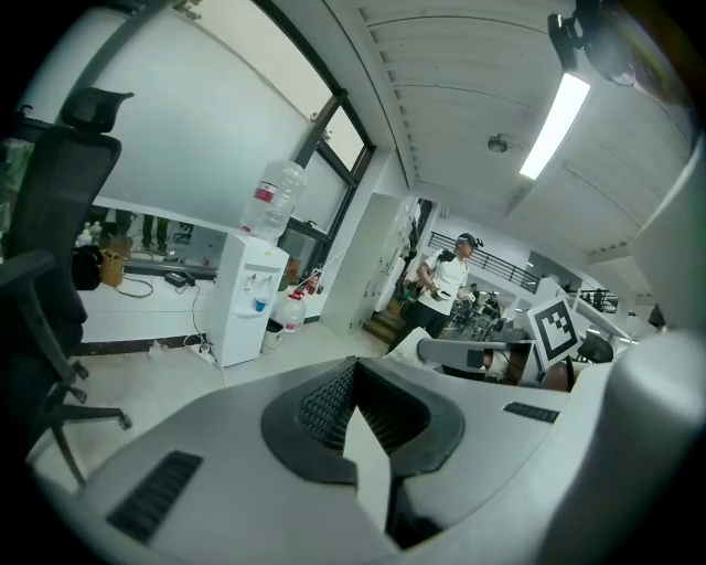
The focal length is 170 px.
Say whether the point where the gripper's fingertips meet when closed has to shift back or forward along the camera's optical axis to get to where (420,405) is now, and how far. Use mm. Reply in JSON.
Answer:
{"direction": "back", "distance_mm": 54}

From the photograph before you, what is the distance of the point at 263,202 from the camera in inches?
31.31

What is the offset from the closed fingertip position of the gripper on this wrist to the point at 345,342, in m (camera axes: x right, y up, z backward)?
(-0.101, -0.725, -1.938)

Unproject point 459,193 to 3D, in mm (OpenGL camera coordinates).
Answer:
(2010, 1669, -2622)

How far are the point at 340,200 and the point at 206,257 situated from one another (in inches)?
67.12

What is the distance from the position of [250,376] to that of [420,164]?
362.0 cm

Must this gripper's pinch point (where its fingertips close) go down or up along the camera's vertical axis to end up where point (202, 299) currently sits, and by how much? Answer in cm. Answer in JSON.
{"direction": "down", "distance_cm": 6.5}

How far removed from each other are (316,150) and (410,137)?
1.519 m

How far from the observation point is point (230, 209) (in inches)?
43.19

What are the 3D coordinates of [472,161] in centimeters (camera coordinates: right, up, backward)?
(169.4, 170.6, -175.2)

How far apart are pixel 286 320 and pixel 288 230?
0.997 meters

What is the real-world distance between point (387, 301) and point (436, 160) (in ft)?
8.596

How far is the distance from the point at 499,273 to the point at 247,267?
9235mm

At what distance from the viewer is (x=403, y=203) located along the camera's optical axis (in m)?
1.934

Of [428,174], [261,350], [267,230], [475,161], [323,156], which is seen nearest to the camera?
[267,230]

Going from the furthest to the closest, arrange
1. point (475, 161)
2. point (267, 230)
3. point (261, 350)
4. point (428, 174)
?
point (428, 174)
point (475, 161)
point (261, 350)
point (267, 230)

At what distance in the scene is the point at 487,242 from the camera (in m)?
6.672

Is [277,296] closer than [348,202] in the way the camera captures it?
Yes

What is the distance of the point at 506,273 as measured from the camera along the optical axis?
6138 millimetres

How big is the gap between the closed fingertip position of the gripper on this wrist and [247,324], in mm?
1098

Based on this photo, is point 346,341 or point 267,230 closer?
point 267,230

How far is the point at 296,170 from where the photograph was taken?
2.660 feet

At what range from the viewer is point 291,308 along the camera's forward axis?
1.391 m

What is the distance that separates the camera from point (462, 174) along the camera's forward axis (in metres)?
2.129

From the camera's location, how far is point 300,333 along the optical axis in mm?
1794

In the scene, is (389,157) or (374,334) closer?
(389,157)

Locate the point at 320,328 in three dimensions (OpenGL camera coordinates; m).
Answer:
(-0.428, -0.613, -2.119)
